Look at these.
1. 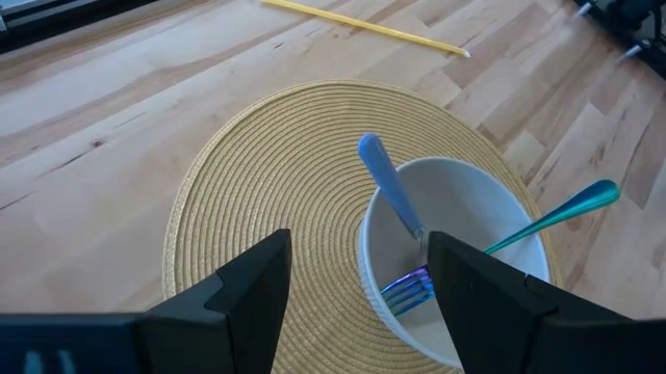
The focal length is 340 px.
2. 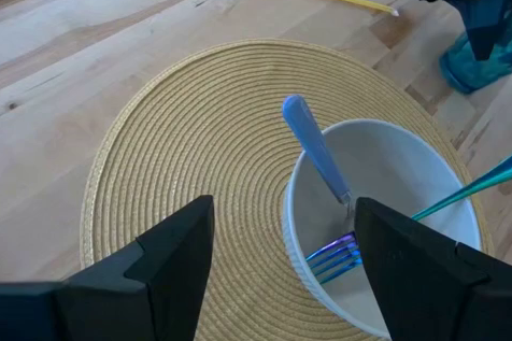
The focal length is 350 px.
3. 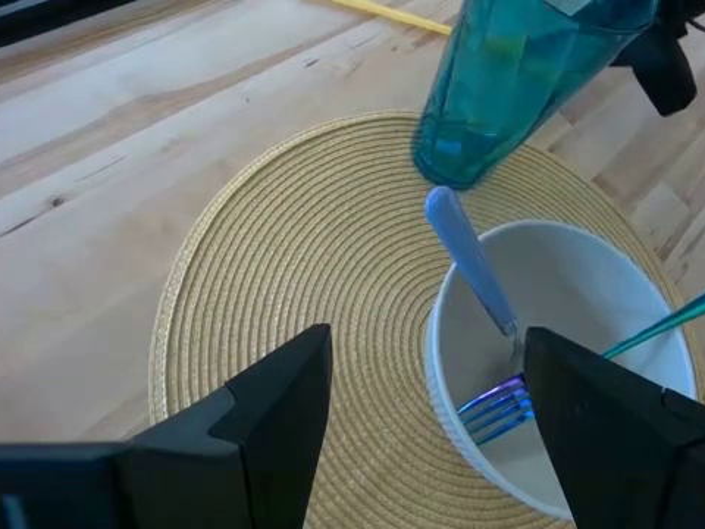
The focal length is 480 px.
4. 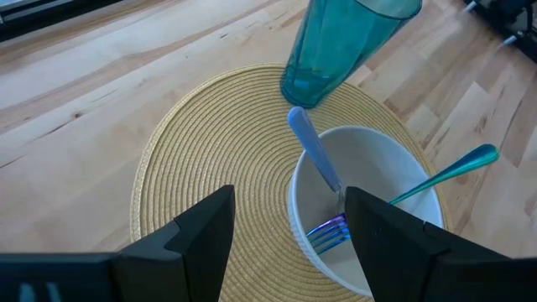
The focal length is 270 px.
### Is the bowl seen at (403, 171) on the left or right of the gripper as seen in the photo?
right

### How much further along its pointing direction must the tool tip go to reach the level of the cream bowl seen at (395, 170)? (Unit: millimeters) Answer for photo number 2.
204mm

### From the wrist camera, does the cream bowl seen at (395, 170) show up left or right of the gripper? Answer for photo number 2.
right

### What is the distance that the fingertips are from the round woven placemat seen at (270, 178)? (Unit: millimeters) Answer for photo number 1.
235mm

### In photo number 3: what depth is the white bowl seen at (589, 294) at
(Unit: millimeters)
323mm

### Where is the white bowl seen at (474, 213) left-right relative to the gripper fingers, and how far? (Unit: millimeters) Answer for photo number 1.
right by 123mm

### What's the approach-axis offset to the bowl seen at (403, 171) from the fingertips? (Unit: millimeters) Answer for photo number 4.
190mm

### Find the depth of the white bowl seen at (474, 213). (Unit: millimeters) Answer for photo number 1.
326mm

